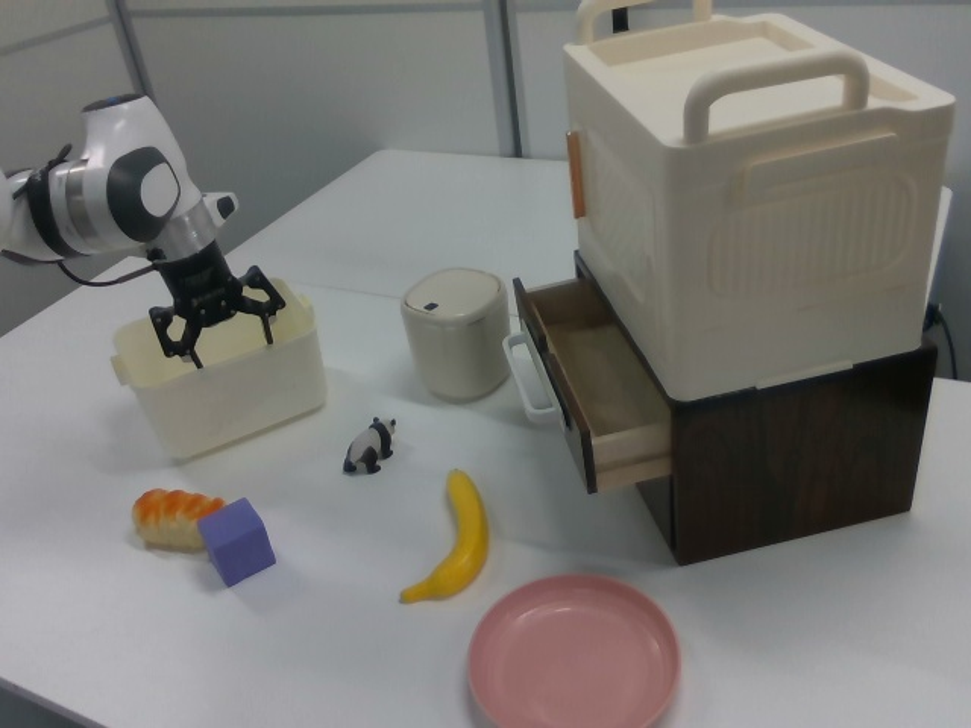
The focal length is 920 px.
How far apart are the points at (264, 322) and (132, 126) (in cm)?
29.5
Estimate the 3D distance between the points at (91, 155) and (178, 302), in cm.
22.5
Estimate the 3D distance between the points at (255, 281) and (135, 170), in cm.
23.6
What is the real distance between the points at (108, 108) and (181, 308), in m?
0.25
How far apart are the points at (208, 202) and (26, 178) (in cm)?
19.7
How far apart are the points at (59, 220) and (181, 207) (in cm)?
14.0
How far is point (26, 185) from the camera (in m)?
0.93
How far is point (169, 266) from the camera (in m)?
1.07
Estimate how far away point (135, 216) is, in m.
0.92
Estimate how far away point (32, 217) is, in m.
0.92
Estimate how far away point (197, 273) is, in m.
1.07
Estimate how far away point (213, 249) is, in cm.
108.0
